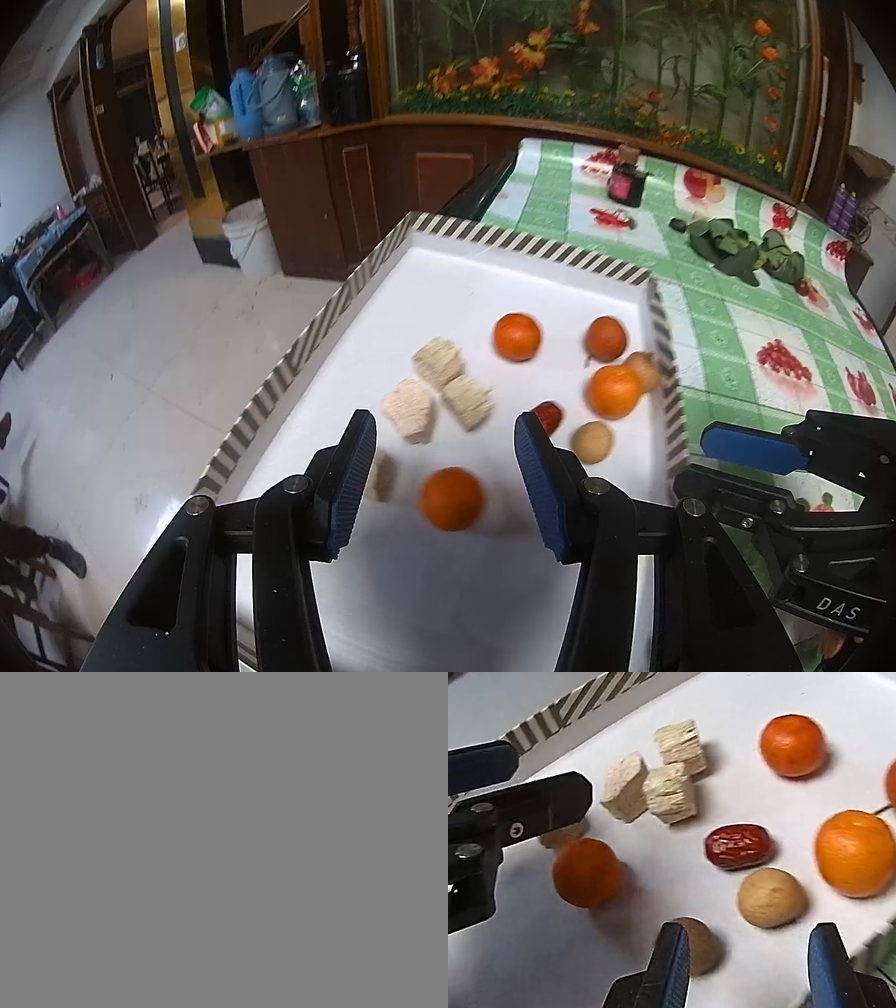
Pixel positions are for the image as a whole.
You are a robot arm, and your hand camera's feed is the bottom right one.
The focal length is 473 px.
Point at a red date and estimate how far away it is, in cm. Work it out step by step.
Location: (739, 846)
Edge pixels: (705, 852), (774, 841)
Apparent span = √((774 - 705)² + (852 - 841)²) = 70 px
Real span ≈ 2.9 cm
Distance from the camera = focal length × real span / apparent span = 473 × 2.9 / 70 = 19.6 cm
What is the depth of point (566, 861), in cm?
19.5
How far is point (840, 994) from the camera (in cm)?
8.6
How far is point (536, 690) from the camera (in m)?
2.303
